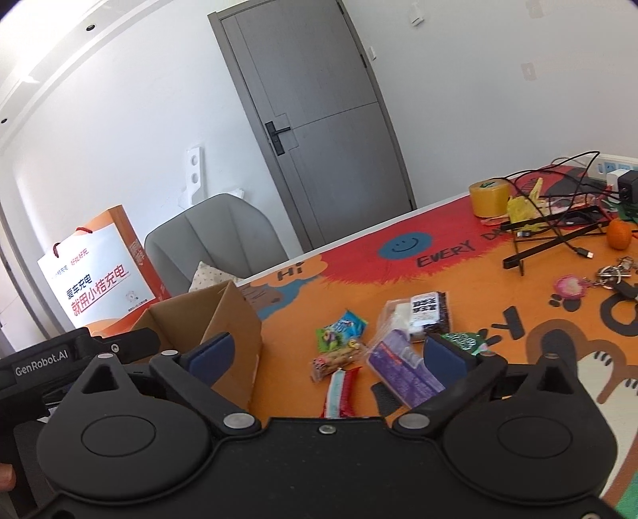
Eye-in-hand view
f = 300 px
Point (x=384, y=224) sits 24 in from the camera.
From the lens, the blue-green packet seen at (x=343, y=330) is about 13 in away.
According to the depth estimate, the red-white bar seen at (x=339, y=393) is 10 in from the camera.
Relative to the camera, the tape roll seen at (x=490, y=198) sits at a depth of 18 in.
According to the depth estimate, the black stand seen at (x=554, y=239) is 12 in from the camera.
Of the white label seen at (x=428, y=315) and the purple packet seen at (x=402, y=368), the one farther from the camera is the white label.
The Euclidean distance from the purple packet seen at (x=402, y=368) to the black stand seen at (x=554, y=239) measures 11 in.
